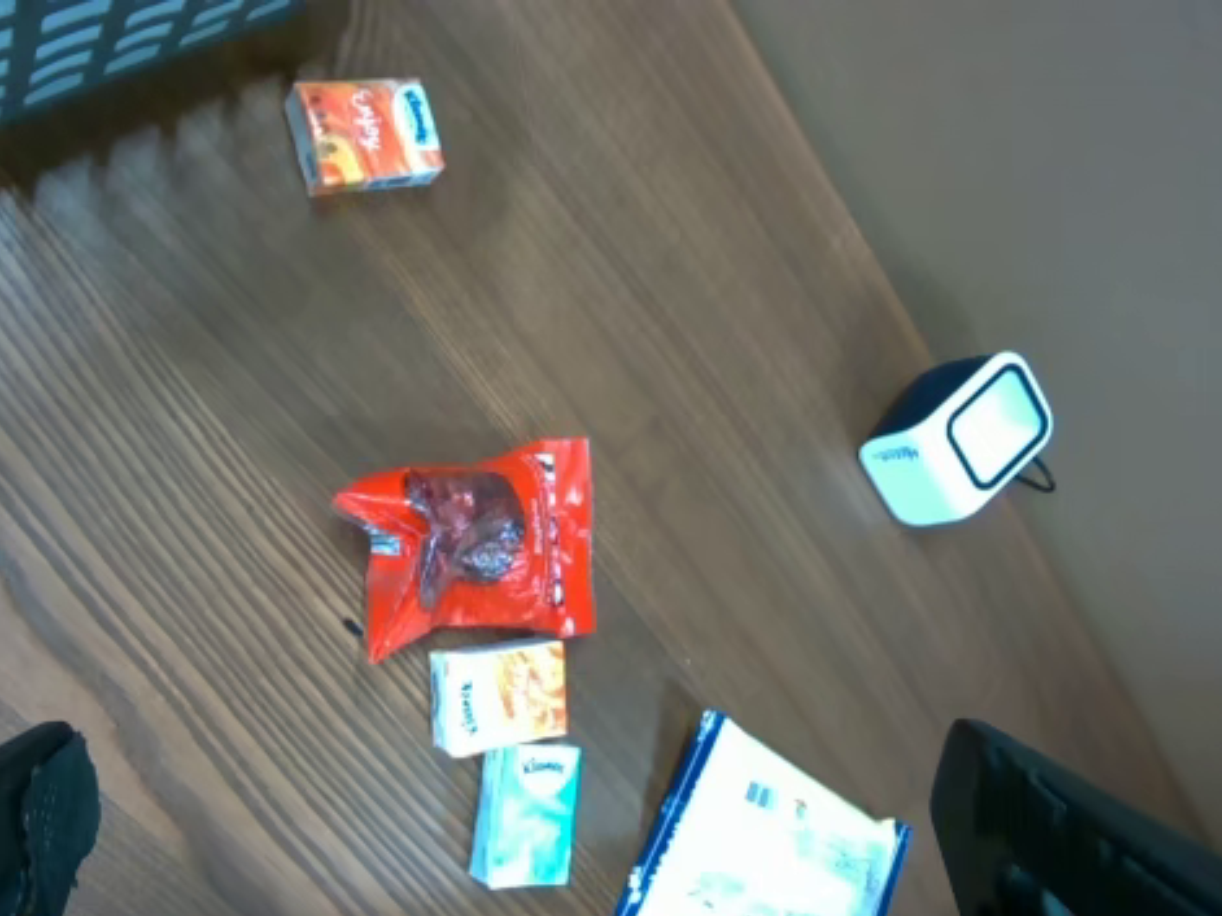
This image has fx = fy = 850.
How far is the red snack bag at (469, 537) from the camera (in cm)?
45.2
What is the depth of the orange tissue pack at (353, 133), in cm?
45.5
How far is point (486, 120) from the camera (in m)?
0.509
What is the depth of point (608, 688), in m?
0.515
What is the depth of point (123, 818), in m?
0.373
